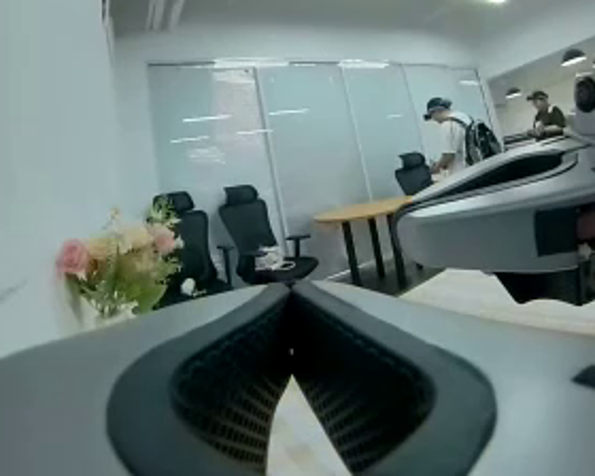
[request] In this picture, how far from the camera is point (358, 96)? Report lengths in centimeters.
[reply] The camera is 345.7 cm from point (358, 96).
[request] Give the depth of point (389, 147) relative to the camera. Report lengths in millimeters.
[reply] It's about 3691 mm away.
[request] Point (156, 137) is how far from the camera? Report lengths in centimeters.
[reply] Roughly 254.5 cm.
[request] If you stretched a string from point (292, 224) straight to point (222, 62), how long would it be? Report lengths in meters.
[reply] 1.745 m or so.
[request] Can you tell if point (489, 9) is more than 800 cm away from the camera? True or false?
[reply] False
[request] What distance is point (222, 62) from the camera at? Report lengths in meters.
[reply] Close to 2.707 m.
